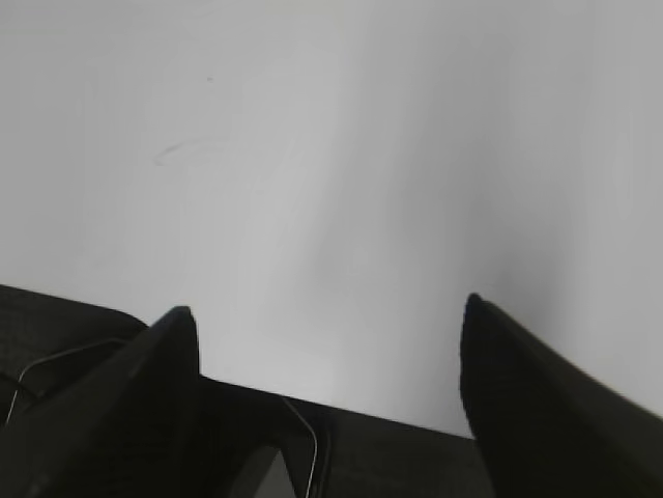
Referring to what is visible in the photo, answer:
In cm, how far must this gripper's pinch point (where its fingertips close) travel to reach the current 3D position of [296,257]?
16.8

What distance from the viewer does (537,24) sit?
30.5 cm

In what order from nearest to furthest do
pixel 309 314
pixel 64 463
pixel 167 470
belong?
pixel 64 463
pixel 167 470
pixel 309 314

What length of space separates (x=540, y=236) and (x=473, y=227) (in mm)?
36

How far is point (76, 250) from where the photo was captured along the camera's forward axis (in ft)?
0.961

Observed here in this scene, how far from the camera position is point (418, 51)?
306 millimetres

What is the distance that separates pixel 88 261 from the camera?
0.957 feet

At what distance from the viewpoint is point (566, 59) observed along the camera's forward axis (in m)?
0.301

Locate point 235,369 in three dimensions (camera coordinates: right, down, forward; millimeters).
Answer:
(-54, 76, 278)

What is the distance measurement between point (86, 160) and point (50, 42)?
0.266ft

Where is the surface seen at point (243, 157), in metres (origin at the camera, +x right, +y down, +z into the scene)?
(-0.053, -0.043, 0.299)

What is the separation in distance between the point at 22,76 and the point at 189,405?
28.7 cm

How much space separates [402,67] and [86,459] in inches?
10.98

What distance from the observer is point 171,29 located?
314 millimetres

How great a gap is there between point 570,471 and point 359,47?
10.86 inches

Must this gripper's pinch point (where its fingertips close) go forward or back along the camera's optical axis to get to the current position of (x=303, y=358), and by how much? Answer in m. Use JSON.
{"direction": "forward", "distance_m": 0.157}

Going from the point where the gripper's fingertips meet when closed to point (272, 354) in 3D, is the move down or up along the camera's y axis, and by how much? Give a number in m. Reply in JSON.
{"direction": "down", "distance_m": 0.042}

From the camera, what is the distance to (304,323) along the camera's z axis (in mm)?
281

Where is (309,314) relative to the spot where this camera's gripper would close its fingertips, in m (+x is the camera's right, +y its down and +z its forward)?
(-0.012, 0.021, 0.161)

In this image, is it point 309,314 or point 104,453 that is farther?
point 309,314

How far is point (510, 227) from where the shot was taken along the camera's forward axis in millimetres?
286

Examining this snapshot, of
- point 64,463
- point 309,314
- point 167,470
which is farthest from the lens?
point 309,314

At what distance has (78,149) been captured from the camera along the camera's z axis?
0.303 m

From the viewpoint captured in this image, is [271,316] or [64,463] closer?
[64,463]

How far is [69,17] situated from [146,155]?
10.4 centimetres

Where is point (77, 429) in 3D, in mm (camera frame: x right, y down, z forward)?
(-35, 27, 71)

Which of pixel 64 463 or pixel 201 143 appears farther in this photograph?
pixel 201 143
